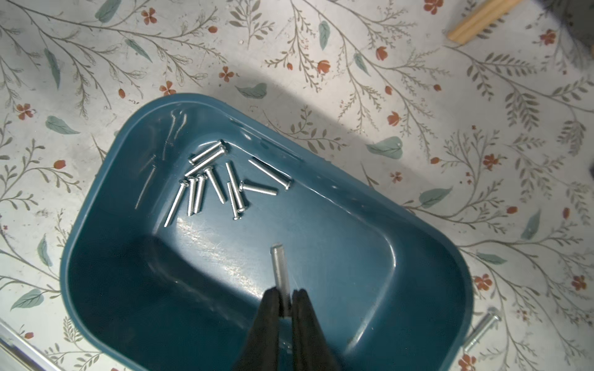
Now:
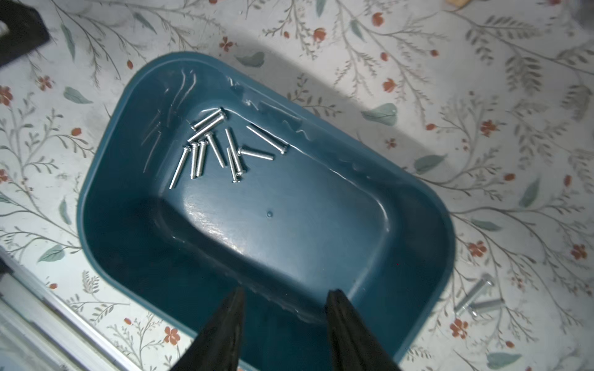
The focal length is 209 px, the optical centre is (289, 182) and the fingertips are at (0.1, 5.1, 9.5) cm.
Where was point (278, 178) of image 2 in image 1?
[282, 214]
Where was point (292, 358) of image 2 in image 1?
out of view
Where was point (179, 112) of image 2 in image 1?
[176, 145]
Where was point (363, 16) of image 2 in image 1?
[367, 50]
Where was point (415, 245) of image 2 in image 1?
[425, 284]
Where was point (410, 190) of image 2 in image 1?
[416, 230]
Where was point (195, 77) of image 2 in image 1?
[194, 114]
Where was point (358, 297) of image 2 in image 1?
[367, 338]
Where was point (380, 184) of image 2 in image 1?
[387, 220]
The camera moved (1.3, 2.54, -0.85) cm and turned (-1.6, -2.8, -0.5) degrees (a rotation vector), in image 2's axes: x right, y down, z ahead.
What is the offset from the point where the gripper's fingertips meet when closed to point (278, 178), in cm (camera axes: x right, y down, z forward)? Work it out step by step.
Same point in image 1: (282, 214)
Lens distortion: small, but non-square pixels can throw off triangulation
Depth by eye ≈ 20.2 cm
Right of the camera = (x - centre x) · depth / focal length = (278 - 289) · 20.2 / 209 = -1.1 cm
Down from the camera = (y - centre y) · depth / focal length = (178 - 182) · 20.2 / 209 = -0.4 cm
From the fingertips = (right, down, depth) - fingertips = (-1.1, -0.4, 20.2) - (0.1, 5.1, 9.5) = (-1.2, -5.5, 10.7) cm
Between the fingers? no
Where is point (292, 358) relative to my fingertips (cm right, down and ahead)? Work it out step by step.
Same point in image 1: out of view, so can't triangulate
Depth by eye ≈ 16.7 cm
Right of the camera ≈ 0.3 cm
Down from the camera ≈ 13.2 cm
From the fingertips = (right, down, depth) - fingertips = (0.3, 13.2, 16.7) - (0.1, 5.1, 9.5) = (0.2, 8.1, 7.2) cm
Between the fingers? no
